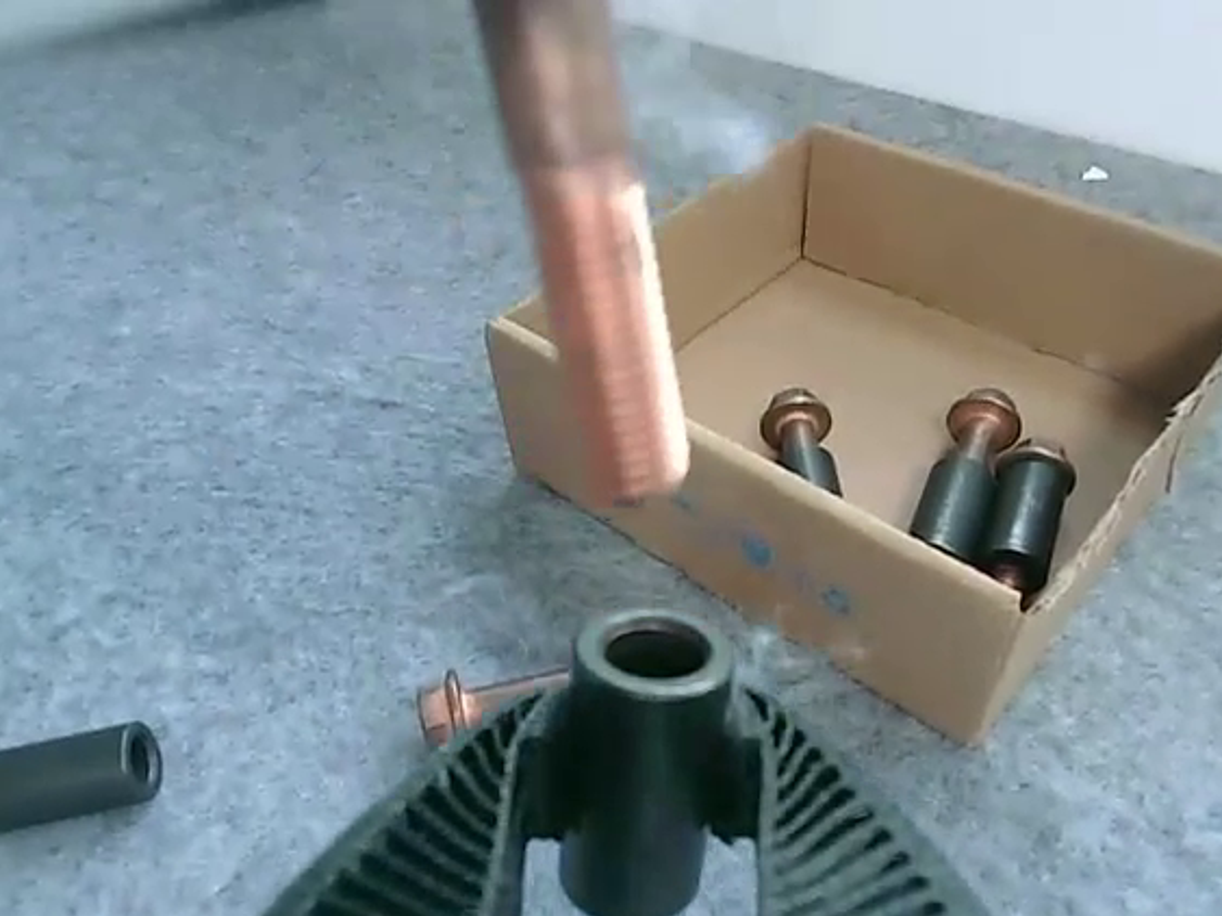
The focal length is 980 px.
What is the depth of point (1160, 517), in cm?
26.7
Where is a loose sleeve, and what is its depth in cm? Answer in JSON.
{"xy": [66, 778], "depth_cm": 20.4}
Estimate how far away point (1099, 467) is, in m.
0.279
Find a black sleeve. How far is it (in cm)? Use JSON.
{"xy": [634, 765], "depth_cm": 10.8}
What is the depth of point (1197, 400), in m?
0.226
